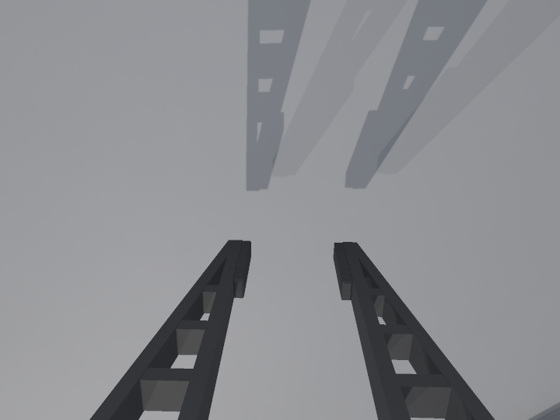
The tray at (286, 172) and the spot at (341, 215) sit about 2 cm from each other.
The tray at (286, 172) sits 13 cm from the camera.
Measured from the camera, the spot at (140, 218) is 14 cm away.
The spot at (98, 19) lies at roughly 12 cm from the camera.
